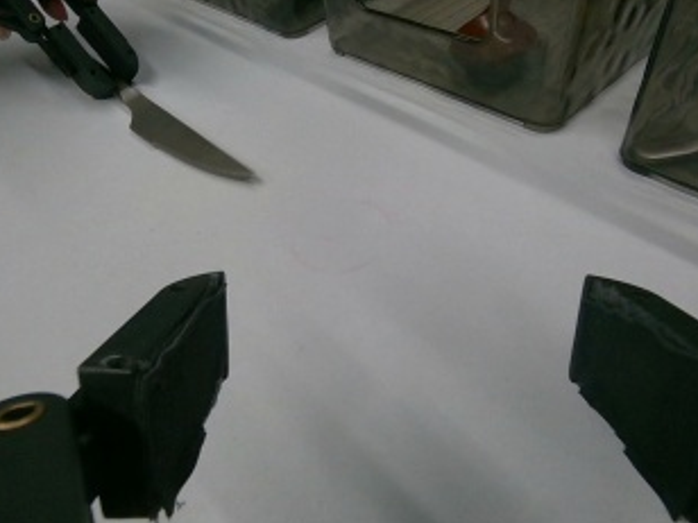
Q: Depth to point [662, 284], please. (in millimeters) Return JSON.
A: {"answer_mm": 154}
Q: Depth to point [610, 236], please. (in millimeters) Return JSON.
A: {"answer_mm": 170}
Q: Depth to point [100, 227], please. (in millimeters) Return JSON.
A: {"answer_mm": 218}
Q: Depth to point [415, 139], please. (in millimeters) Return JSON.
A: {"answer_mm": 225}
Q: Depth to point [499, 376], please. (in millimeters) Return JSON.
A: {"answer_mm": 143}
Q: Depth to point [667, 35], please. (in millimeters) Return JSON.
A: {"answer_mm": 157}
